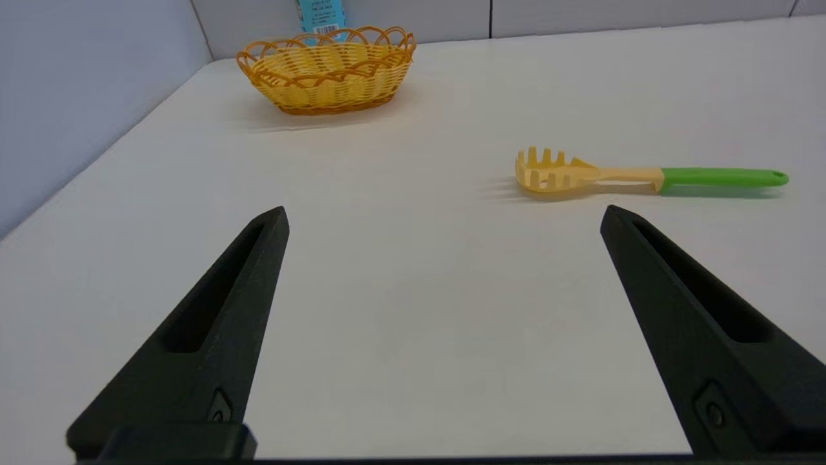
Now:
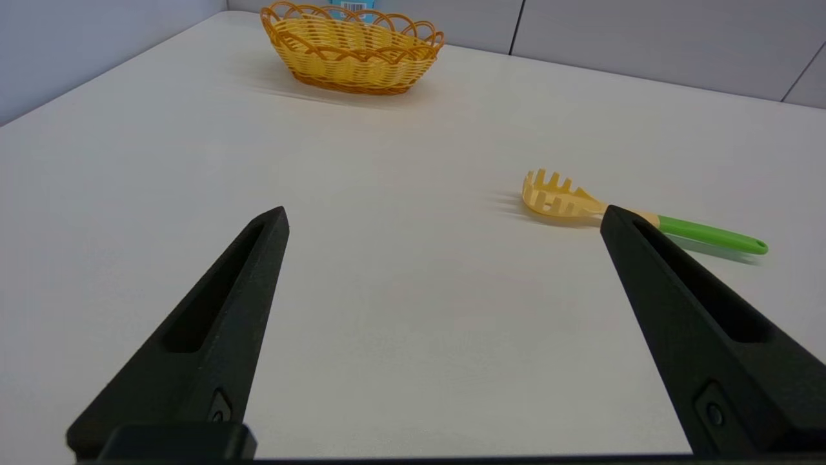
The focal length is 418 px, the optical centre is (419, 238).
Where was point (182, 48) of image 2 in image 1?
[176, 108]
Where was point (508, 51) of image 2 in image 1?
[488, 35]
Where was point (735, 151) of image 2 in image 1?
[740, 82]
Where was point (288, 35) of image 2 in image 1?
[265, 73]
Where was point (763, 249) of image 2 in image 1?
[782, 180]
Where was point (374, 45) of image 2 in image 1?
[351, 62]
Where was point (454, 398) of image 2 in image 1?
[469, 393]
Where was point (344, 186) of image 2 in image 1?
[340, 206]
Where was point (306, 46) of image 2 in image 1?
[283, 80]
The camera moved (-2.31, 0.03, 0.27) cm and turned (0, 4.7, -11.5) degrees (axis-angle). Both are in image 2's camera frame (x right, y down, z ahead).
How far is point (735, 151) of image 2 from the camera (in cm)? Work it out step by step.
In image 1: (740, 82)
Lens distortion: small
Without the rotation = (740, 82) rotated by (0, -4.7, 11.5) degrees = (711, 151)
Disparity in x = 711 - 735 = -24 px
Pixels from centre = 711 - 419 = 292 px
Depth = (focal length * move right - pixels from centre * move ahead) / disparity = (418 * (-2.31) - 292 * 0.27) / (-24) = (-965.58 - 78.84) / (-24) = -1044.42 / (-24) = 43.5 cm
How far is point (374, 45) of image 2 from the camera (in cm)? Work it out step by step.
In image 1: (351, 62)
Lens distortion: small
Without the rotation = (351, 62) rotated by (0, -4.7, 11.5) degrees = (353, 46)
Disparity in x = 353 - 374 = -21 px
Pixels from centre = 353 - 419 = -66 px
Depth = (focal length * move right - pixels from centre * move ahead) / disparity = (418 * (-2.31) - (-66) * 0.27) / (-21) = (-965.58 - (-17.82)) / (-21) = -947.76 / (-21) = 45.1 cm
